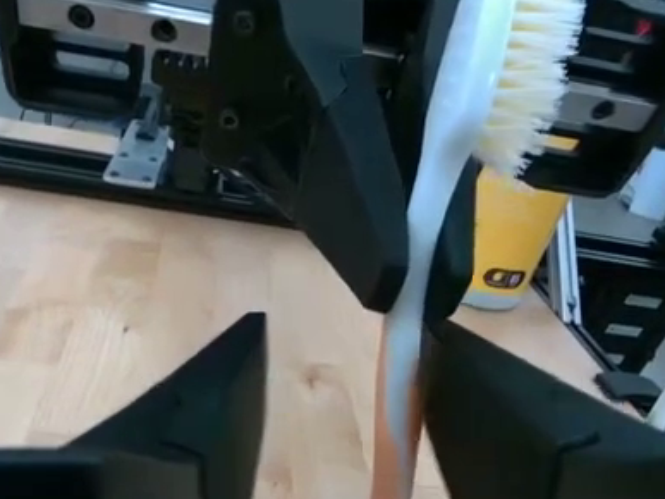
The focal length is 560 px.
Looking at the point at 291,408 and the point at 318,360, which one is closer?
the point at 291,408

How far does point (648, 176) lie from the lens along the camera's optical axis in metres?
3.623

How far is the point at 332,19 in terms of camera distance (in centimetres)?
11.5

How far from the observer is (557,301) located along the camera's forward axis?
55.4 cm

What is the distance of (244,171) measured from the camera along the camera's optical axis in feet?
0.472

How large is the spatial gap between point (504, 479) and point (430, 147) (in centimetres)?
5.3

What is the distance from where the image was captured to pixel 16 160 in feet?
1.674

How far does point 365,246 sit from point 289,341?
324 millimetres

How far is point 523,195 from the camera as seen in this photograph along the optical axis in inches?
18.62

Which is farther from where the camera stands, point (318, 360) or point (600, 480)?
point (318, 360)

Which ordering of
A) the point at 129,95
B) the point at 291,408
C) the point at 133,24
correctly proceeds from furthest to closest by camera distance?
1. the point at 291,408
2. the point at 129,95
3. the point at 133,24

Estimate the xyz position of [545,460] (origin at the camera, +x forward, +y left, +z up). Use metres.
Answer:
(0.064, -0.023, -0.023)

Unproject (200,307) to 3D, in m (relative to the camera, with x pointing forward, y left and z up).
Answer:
(0.415, 0.101, -0.043)

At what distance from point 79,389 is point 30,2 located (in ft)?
0.816

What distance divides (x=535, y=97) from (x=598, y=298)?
63.5cm

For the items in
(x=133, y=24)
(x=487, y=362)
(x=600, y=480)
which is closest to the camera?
(x=600, y=480)

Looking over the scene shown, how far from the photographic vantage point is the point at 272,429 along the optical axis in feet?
1.090

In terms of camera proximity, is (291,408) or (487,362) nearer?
(487,362)

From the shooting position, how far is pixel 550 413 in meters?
0.068

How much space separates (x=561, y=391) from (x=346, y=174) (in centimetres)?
4.8

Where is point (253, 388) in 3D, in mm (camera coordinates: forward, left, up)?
(86, 12, -21)

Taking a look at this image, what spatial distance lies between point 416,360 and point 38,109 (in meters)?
0.126

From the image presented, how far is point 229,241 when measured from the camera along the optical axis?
0.513 metres
